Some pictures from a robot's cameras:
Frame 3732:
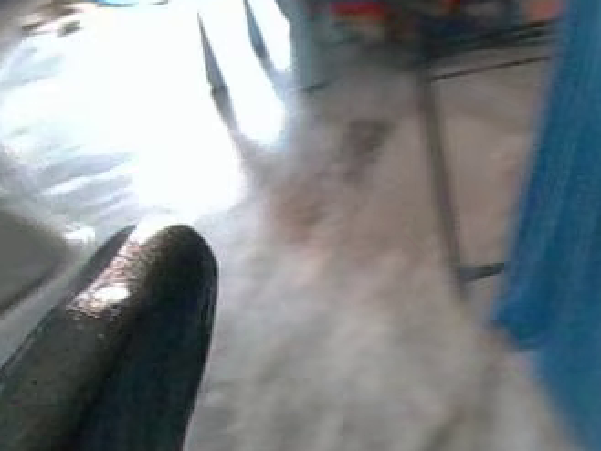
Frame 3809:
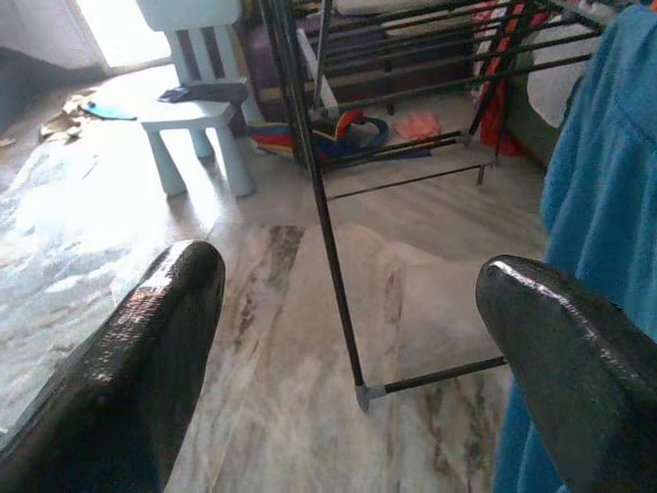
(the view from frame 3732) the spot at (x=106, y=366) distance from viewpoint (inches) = 2.7
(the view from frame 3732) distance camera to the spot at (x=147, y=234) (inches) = 3.7
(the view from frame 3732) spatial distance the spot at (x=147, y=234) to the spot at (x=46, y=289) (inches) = 25.6
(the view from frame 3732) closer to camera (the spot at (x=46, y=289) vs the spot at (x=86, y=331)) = spot at (x=86, y=331)
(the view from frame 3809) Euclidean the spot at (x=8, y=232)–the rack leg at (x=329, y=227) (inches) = 49.1
